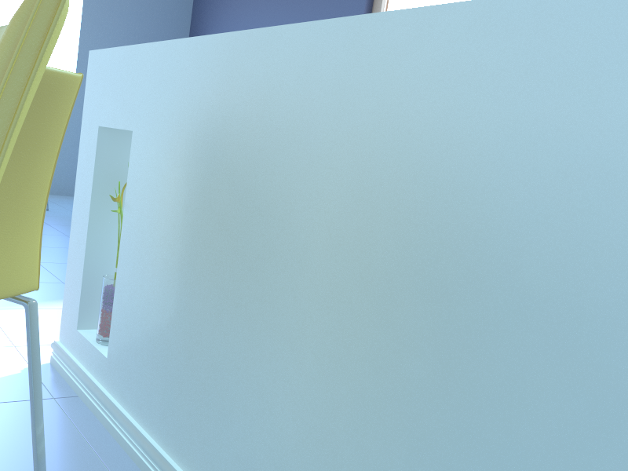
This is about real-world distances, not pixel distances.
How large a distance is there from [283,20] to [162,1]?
1610 mm

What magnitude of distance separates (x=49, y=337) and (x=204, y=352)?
104 centimetres

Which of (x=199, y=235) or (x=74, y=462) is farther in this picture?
(x=74, y=462)

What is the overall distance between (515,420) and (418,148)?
0.30 meters

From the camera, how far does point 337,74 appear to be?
2.92 ft

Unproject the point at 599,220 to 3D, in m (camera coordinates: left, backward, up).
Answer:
(-0.24, -0.59, 0.01)

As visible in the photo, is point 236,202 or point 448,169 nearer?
point 448,169

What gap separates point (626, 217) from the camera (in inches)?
22.6

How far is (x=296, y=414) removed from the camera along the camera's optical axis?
0.92 metres

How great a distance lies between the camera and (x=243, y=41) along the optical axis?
1.09 meters

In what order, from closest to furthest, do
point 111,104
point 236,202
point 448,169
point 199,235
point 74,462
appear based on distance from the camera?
point 448,169 < point 236,202 < point 199,235 < point 74,462 < point 111,104

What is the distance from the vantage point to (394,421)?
0.78 metres

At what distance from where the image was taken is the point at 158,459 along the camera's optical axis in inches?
48.3

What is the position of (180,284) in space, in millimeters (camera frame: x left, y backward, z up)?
(237, -1225, -87)

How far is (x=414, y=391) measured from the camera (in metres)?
0.75

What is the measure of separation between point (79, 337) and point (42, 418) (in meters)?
0.47

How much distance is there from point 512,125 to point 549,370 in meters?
0.23

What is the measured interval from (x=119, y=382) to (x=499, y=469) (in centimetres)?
97

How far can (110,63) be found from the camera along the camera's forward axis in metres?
1.57

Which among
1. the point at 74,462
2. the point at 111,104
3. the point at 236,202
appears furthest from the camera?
the point at 111,104

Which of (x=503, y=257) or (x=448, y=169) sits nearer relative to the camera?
(x=503, y=257)

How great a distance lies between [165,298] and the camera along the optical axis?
1.27 meters

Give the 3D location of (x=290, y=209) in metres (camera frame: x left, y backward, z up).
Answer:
(0.03, -0.96, 0.04)
